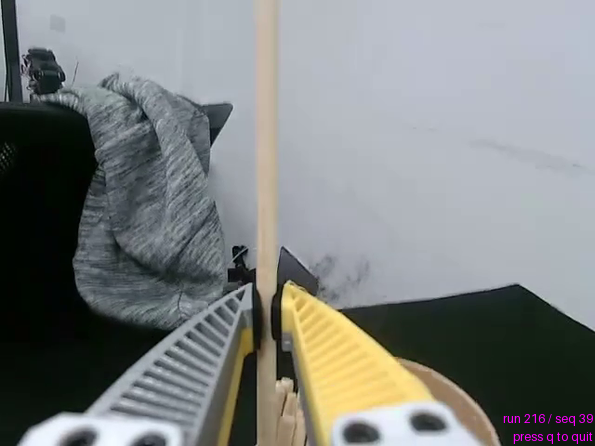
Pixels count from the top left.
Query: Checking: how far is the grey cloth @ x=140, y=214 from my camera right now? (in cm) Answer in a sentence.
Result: The distance from the camera to the grey cloth @ x=140, y=214 is 46.0 centimeters.
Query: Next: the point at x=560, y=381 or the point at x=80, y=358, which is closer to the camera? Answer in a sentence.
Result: Depth-wise, of the point at x=560, y=381 and the point at x=80, y=358, the nearer is the point at x=80, y=358.
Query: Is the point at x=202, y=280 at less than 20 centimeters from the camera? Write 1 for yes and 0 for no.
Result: 0
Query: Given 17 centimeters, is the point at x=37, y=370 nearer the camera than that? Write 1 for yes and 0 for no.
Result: 0
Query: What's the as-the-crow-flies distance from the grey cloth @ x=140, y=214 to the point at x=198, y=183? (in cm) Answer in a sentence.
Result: A straight line from the grey cloth @ x=140, y=214 to the point at x=198, y=183 would be 7.2 centimeters long.
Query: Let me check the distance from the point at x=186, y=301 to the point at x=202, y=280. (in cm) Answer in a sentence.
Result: The point at x=202, y=280 lies at a distance from the point at x=186, y=301 of about 2.8 centimeters.
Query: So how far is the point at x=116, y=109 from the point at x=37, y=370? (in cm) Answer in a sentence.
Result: The point at x=37, y=370 lies at a distance from the point at x=116, y=109 of about 26.6 centimeters.
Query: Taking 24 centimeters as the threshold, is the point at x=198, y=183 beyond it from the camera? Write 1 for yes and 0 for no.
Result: 1
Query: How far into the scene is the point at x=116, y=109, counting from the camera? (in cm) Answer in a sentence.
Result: The range from the camera to the point at x=116, y=109 is 44.1 centimeters.
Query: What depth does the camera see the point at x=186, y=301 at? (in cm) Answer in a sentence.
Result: Along the camera's viewing axis, the point at x=186, y=301 is 44.1 centimeters out.
